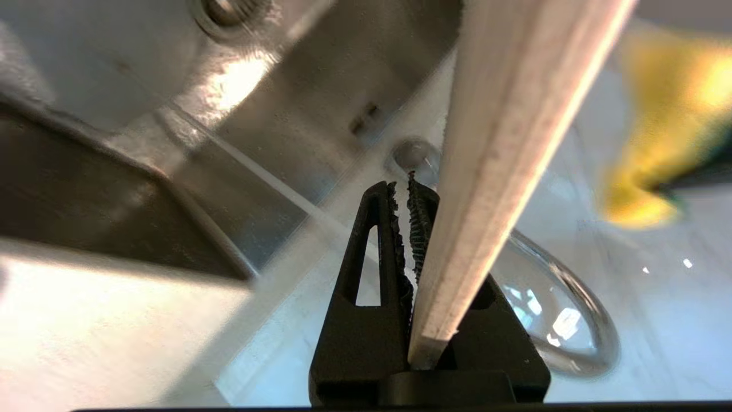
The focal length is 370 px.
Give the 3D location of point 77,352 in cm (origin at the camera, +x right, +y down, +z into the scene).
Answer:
(-20.6, 10.4, 25.8)

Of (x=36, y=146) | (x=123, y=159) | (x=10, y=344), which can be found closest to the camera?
(x=10, y=344)

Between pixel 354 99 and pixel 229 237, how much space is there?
230 mm

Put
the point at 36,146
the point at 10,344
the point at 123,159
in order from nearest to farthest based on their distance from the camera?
the point at 10,344 → the point at 36,146 → the point at 123,159

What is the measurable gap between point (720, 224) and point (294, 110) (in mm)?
560

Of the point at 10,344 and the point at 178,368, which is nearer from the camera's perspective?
the point at 10,344

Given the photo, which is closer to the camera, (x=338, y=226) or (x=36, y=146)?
(x=36, y=146)

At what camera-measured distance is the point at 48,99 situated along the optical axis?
0.337 m

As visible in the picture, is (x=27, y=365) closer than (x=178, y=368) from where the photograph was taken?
Yes

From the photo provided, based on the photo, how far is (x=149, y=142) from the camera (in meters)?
0.444

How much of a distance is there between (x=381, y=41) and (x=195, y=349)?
1.379ft

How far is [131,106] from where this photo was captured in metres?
0.406

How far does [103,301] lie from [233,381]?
0.299 m

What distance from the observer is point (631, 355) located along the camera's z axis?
440 mm

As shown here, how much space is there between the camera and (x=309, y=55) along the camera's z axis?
466 mm

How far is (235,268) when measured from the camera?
0.431 m

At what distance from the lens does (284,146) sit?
1.494 ft

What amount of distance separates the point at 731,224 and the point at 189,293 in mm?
637

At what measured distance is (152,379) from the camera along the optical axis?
367 millimetres

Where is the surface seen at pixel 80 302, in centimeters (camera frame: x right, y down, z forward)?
(-18.6, 6.2, 23.5)

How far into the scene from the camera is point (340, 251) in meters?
0.506

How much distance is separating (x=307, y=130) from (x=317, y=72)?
0.077m

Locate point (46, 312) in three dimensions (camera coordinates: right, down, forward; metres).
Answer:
(-0.193, 0.064, 0.218)
